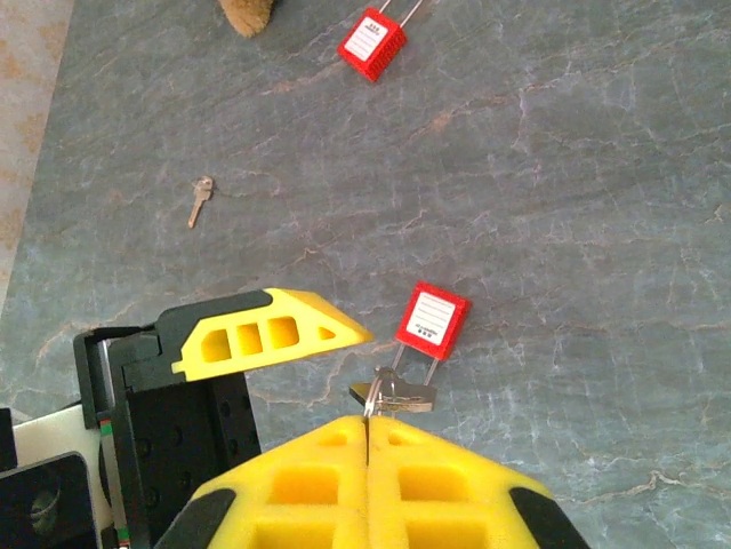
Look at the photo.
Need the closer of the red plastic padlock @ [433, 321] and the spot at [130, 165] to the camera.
red plastic padlock @ [433, 321]

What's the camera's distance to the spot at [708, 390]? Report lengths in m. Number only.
0.256

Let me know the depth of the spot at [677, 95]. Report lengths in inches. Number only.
11.1

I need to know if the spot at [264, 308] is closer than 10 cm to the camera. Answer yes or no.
No

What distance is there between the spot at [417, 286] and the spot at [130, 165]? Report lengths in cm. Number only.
37.4

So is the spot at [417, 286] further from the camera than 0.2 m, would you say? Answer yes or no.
Yes

